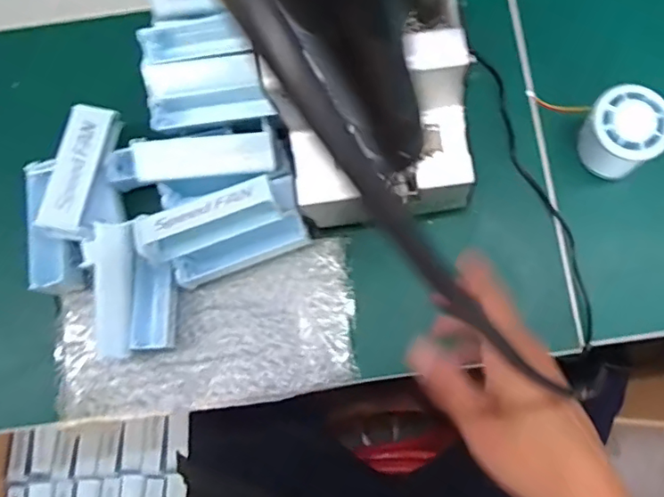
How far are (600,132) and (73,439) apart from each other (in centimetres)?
87.6

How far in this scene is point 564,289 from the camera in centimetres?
42.4

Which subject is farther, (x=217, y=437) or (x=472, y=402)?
(x=217, y=437)

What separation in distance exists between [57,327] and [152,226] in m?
0.133

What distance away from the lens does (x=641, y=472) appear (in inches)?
37.95

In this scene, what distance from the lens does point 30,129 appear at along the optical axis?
21.54 inches

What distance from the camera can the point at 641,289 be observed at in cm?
41.5

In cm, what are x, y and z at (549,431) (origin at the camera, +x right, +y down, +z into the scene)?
(12.1, 10.1, 29.9)

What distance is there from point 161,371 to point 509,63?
377 mm

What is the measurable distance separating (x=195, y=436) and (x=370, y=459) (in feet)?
0.702

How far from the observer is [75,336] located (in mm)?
477

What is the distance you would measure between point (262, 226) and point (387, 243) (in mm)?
99

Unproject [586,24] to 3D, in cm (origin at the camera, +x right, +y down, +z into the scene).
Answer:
(22.8, -20.1, 46.6)

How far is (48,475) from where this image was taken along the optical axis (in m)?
0.928

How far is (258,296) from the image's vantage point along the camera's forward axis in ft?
1.524

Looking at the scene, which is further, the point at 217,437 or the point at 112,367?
the point at 217,437

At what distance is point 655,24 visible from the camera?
1.479ft

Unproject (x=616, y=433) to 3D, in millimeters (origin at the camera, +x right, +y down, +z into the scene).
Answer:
(524, 340, 978)

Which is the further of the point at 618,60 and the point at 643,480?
the point at 643,480

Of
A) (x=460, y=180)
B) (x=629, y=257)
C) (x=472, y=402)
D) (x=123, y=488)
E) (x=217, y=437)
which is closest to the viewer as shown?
(x=472, y=402)

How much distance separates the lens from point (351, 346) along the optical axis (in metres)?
0.448

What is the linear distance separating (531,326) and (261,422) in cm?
43.8

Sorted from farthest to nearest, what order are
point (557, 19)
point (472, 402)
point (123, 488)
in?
point (123, 488) > point (557, 19) > point (472, 402)
